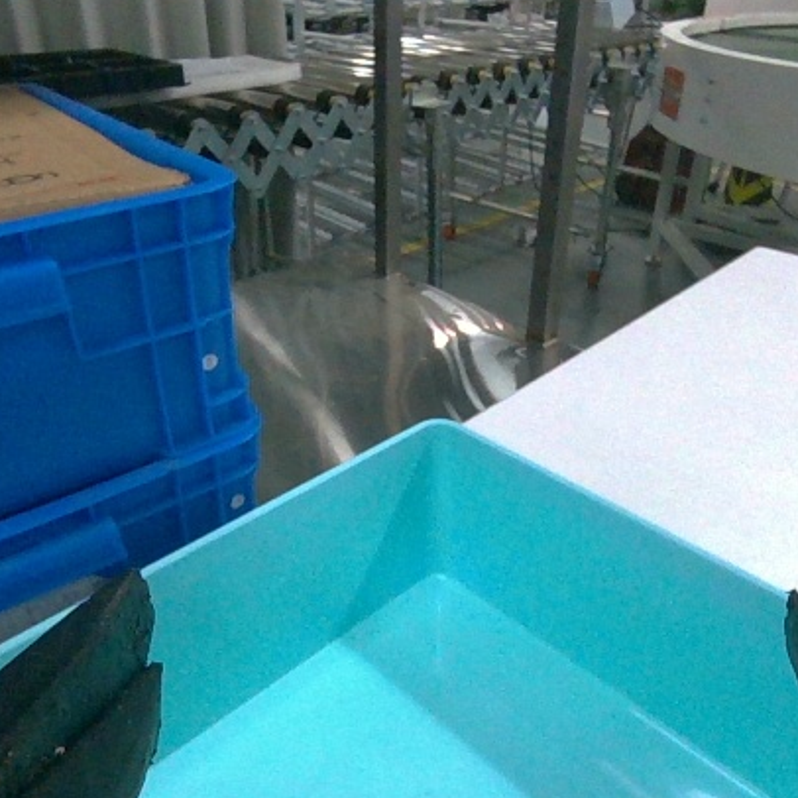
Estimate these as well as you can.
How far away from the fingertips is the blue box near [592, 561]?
28.4 centimetres
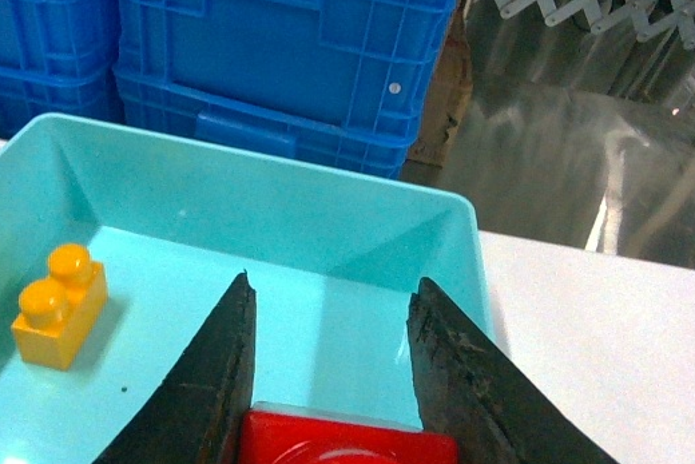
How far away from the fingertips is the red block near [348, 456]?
3.4 centimetres
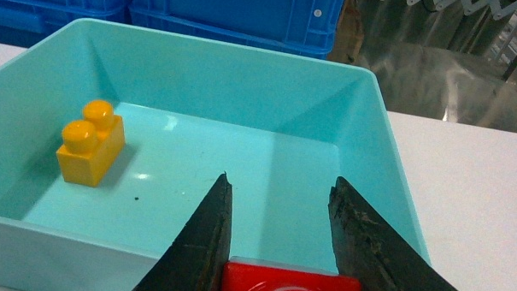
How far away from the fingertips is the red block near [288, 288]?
3.3 centimetres
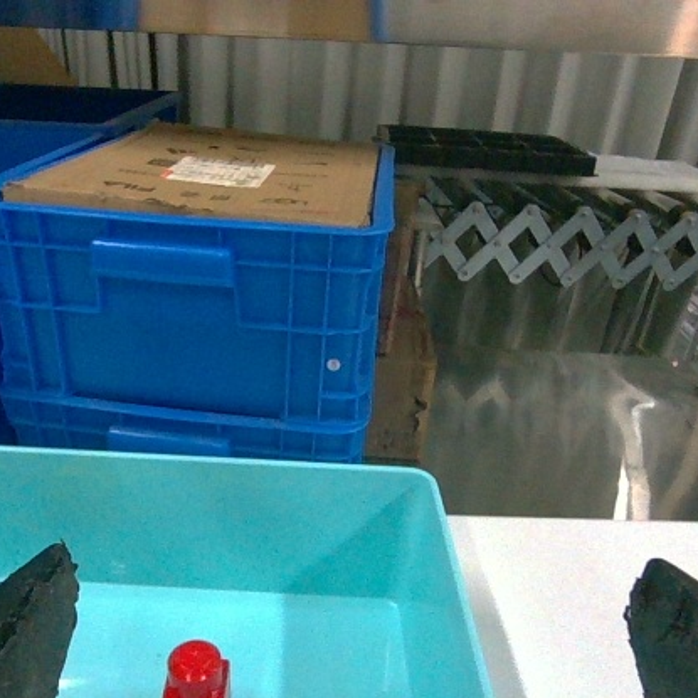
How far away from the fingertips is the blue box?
32.4 centimetres
